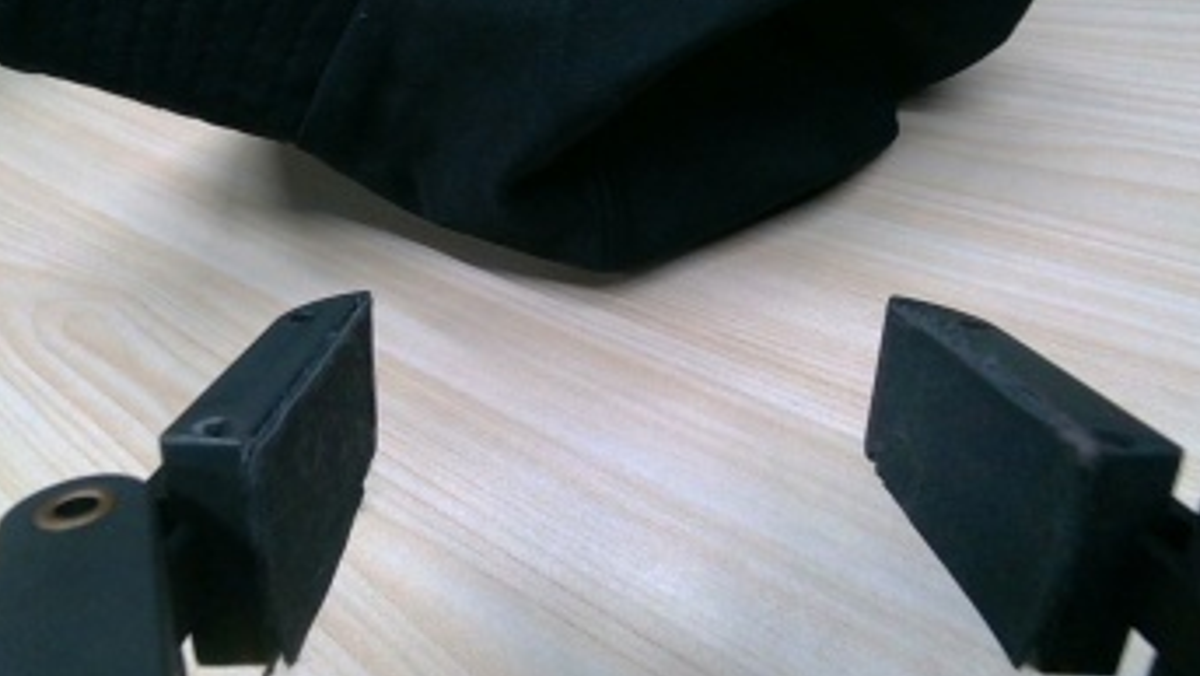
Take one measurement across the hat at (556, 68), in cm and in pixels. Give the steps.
Actual span: about 26.2 cm
Opposite edges: (12, 68), (963, 68)
Span in the image = 963 - 12 = 951 px
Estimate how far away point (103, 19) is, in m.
0.185
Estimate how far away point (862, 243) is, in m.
0.196
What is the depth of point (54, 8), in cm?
18.3
